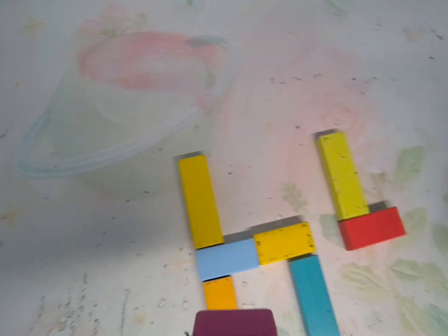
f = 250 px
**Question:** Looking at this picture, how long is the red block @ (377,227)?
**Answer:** about 6.2 centimeters

